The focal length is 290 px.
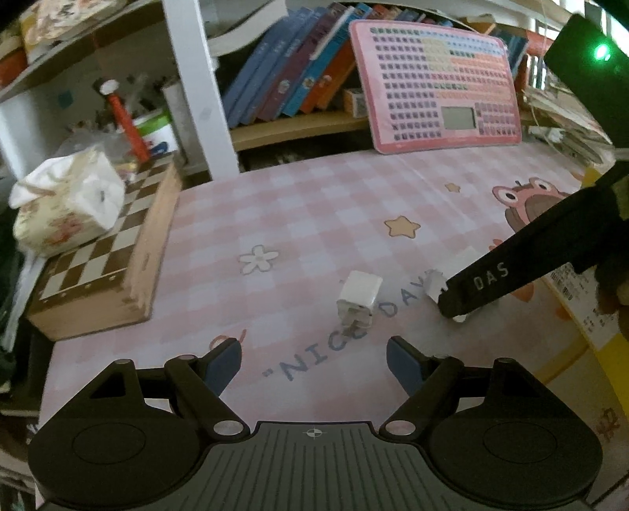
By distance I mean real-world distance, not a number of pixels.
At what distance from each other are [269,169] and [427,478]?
402 millimetres

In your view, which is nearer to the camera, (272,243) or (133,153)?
(272,243)

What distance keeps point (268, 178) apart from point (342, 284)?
0.208 meters

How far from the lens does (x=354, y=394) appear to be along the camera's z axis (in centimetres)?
17.3

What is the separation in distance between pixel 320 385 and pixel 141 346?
0.153 meters

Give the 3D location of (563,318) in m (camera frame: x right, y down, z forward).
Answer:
(0.211, 0.040, 0.182)

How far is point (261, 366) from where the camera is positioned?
0.192m

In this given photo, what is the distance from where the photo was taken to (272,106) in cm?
41.2

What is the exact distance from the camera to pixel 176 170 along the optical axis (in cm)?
37.6

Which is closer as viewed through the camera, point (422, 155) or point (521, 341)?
point (521, 341)

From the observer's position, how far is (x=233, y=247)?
282 mm

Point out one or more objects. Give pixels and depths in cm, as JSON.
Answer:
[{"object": "smaller charger", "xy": [359, 300], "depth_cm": 19.0}]

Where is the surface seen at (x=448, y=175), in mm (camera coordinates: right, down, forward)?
(173, -124, 342)

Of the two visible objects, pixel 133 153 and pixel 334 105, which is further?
pixel 334 105

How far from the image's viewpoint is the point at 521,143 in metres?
0.426

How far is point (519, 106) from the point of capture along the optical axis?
42.7 centimetres

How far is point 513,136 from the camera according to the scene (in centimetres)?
41.1

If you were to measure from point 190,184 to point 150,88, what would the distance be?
0.696 ft
